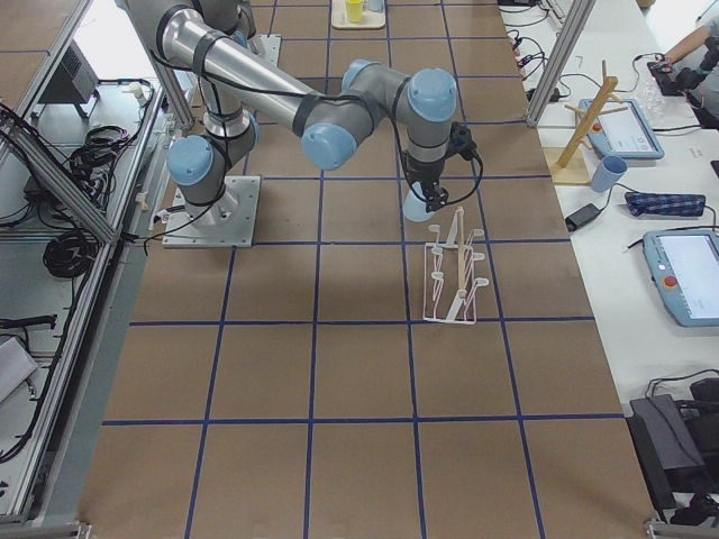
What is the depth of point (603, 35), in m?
1.787
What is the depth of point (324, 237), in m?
1.190
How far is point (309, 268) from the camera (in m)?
1.142
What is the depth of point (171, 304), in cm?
108.8
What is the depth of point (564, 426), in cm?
93.4
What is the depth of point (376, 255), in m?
1.160
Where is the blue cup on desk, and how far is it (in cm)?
(611, 167), 131.0 cm
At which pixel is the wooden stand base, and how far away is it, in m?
(570, 163), 1.396 m
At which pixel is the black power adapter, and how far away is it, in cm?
(591, 211), 130.1 cm
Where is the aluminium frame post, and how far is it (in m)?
(573, 26), 1.108 m
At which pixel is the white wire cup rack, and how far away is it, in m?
(449, 282), 1.116 m
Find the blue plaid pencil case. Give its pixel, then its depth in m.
(638, 202), 1.305 m
